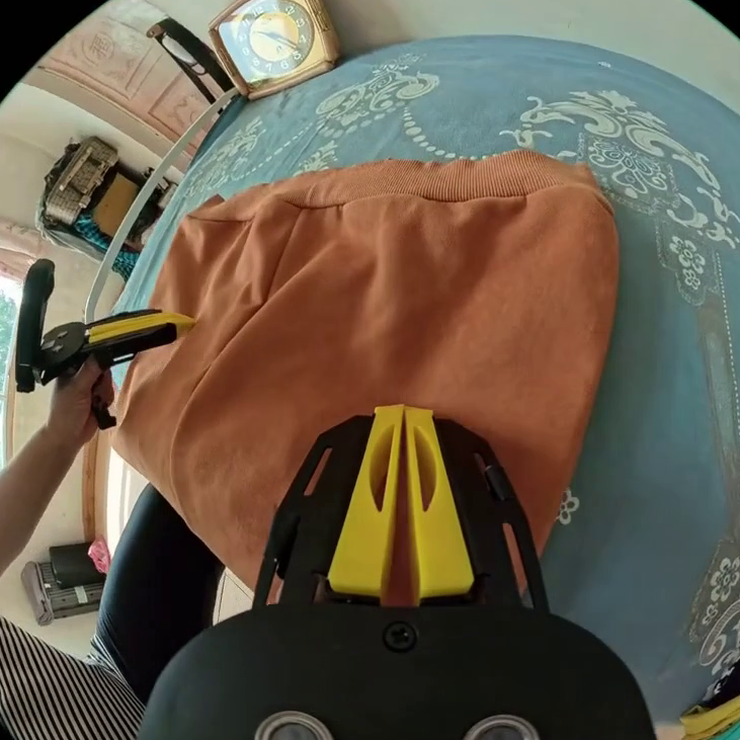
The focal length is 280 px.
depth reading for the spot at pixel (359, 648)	4 cm.
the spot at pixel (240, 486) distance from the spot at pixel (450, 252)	26 cm.
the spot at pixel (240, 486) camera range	21 cm.
